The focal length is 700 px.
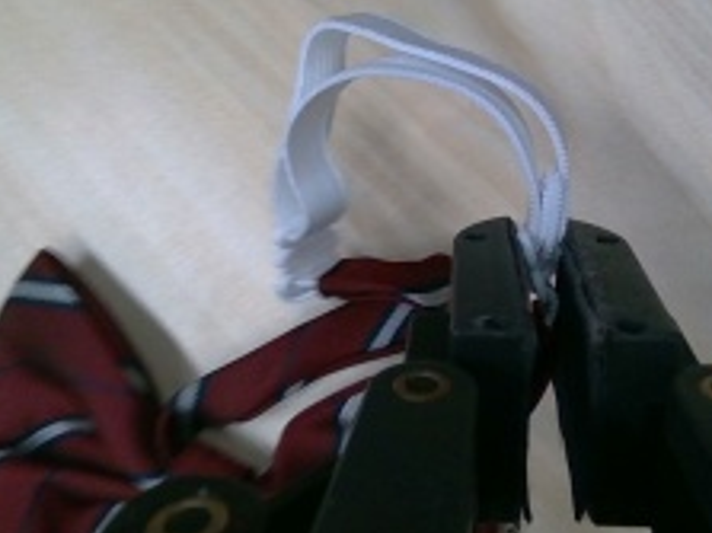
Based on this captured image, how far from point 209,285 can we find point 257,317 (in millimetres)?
14

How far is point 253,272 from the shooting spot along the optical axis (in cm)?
17.3

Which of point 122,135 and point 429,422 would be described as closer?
point 429,422

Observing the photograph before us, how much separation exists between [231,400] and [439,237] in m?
0.061

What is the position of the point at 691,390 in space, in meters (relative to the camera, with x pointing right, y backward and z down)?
(0.033, -0.066, 0.013)

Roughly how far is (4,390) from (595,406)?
152 millimetres

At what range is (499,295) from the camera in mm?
84

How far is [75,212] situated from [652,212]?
0.141 m

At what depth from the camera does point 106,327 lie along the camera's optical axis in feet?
0.572

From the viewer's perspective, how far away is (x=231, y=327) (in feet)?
0.573

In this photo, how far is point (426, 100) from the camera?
163 millimetres

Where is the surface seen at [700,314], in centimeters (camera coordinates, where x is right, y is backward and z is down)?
(7.7, -14.6, 1.1)

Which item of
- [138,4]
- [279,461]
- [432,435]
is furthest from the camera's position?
[138,4]

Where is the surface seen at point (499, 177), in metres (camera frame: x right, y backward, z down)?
(0.034, -0.158, -0.021)

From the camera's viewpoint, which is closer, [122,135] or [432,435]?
[432,435]

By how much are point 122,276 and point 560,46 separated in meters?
0.120

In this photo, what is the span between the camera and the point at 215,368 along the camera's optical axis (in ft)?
0.561

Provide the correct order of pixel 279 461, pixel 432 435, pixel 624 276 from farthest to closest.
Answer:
pixel 279 461 > pixel 624 276 > pixel 432 435

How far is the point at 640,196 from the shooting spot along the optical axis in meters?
0.150

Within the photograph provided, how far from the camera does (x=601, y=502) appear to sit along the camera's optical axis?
7.5 cm

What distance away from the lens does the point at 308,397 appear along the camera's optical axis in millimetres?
169

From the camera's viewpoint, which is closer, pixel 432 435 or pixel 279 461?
pixel 432 435

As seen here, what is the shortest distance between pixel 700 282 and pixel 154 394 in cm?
13.0
